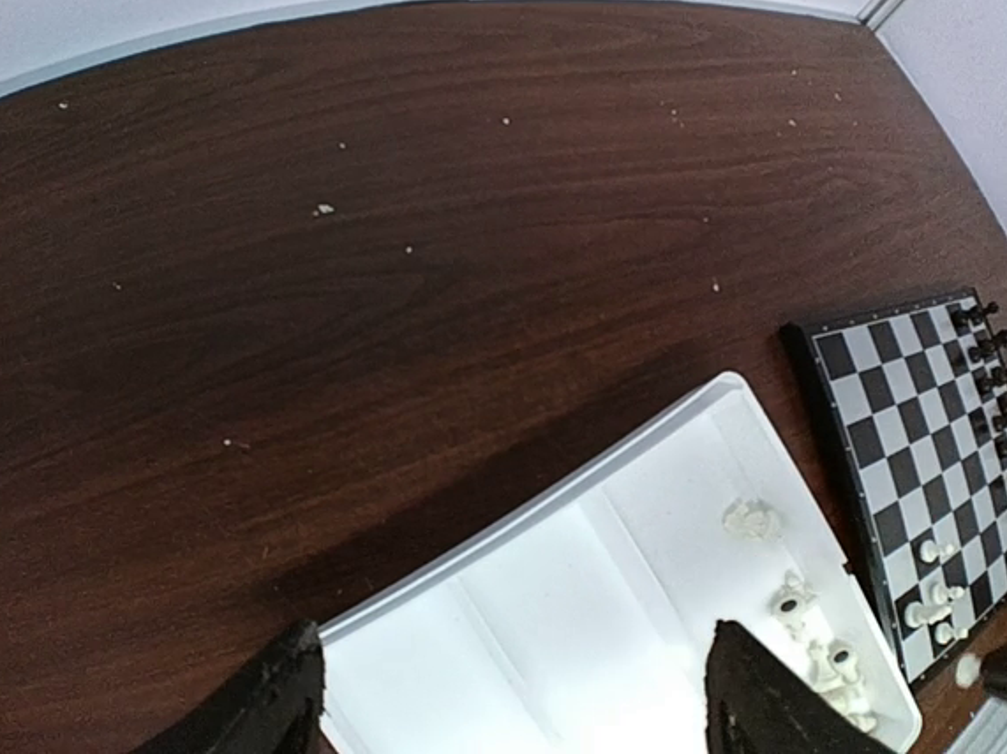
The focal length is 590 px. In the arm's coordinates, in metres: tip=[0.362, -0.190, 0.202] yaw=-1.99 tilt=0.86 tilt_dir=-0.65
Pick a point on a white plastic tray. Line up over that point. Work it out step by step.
White plastic tray: at (559, 631)
Going straight down, the gripper lands at: (414, 609)
Error right in the image ~ 0.073 m
Error up in the image ~ -0.010 m
Image right, in the arm's axes = (cos(yaw), sin(yaw)) = (cos(-1.99), sin(-1.99)) = (-0.407, -0.913)
Image up, in the arm's axes = (-sin(yaw), cos(yaw)) = (0.913, -0.407)
Move = error right * image right + error up * image up = 0.073 * (-0.407, -0.913) + (-0.010) * (0.913, -0.407) = (-0.039, -0.063) m
Goal = tip + move = (0.362, -0.190) + (-0.039, -0.063) = (0.323, -0.253) m
Length of the move = sqrt((-0.039)**2 + (-0.063)**2) = 0.074 m
Lined up before moving (within 0.02 m)? 0.074 >= 0.02, so no
